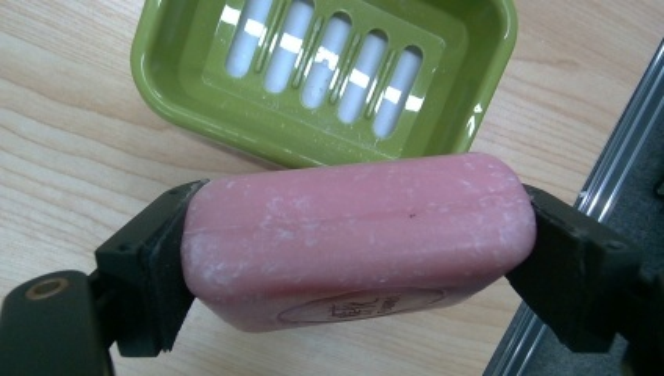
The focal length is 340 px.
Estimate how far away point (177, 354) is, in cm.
17.6
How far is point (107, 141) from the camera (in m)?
0.152
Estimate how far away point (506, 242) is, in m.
0.068
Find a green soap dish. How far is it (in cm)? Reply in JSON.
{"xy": [317, 82], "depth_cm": 15.0}
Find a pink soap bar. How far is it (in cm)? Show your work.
Position in the image: (328, 245)
Endpoints: (184, 262), (534, 218)
Apparent size = √((534 - 184)² + (262 - 218)²) = 353 px
Actual size ≈ 7.2 cm
Depth = focal length · actual size / apparent size = 340 · 7.2 / 353 = 6.9 cm
